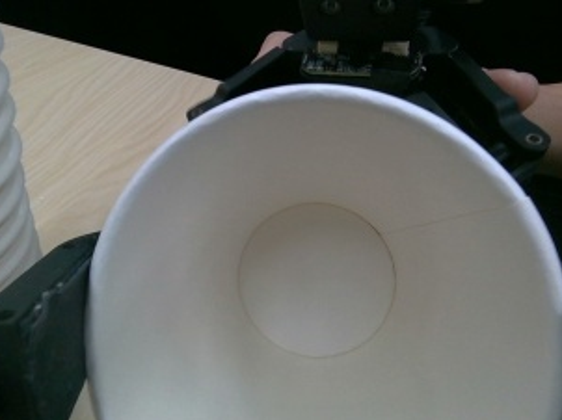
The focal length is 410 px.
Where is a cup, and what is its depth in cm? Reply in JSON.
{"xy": [321, 279], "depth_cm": 9.6}
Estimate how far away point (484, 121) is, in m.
0.138
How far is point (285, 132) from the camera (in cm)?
7.5
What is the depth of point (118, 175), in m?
0.325
